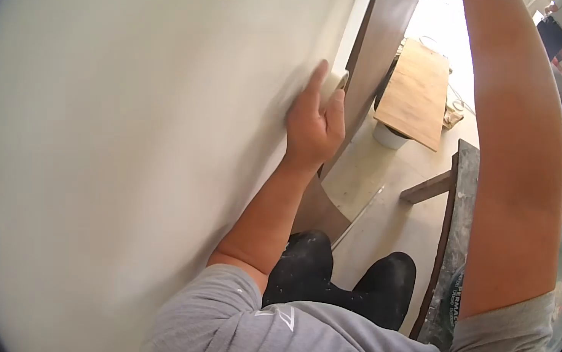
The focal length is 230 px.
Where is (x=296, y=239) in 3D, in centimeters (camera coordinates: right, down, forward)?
(4.4, 19.5, 69.8)

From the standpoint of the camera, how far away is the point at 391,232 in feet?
3.10

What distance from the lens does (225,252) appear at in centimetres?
35.9

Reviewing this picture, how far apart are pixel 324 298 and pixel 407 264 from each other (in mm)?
294

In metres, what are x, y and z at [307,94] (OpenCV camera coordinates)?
(0.032, -0.105, 0.287)

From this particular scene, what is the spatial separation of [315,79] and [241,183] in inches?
7.67

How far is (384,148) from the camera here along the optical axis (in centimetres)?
109.8

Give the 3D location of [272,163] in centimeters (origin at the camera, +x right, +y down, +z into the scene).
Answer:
(-1.5, -2.2, 40.8)

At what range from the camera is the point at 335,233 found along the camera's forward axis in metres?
0.96

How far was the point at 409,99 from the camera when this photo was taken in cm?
71.6

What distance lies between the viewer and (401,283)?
1.775ft

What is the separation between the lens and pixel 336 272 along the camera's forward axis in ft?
2.91

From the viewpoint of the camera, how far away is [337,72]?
296 millimetres

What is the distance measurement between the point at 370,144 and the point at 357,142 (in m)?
0.07

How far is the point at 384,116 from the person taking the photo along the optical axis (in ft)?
2.31
